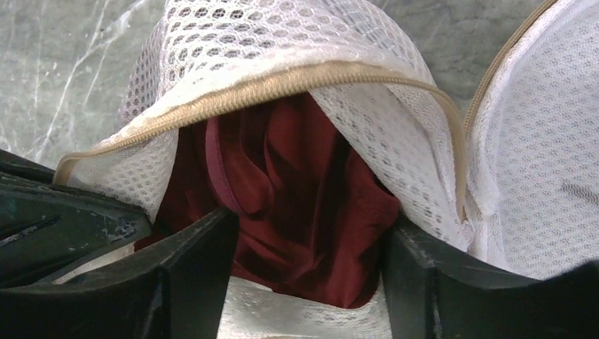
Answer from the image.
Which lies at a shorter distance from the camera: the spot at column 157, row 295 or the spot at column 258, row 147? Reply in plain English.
Closer: the spot at column 157, row 295

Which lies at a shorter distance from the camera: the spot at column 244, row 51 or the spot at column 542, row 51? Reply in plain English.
Closer: the spot at column 244, row 51

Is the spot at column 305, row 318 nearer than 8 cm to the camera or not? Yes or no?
No

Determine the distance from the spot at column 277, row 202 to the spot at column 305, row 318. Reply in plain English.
Straight line: 4.6 cm.

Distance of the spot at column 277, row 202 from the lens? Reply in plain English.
Roughly 13.1 cm from the viewpoint.

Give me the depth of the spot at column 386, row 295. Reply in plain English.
Somewhere near 12.7 cm.

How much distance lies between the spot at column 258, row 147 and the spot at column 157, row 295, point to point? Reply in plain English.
roughly 6.4 cm

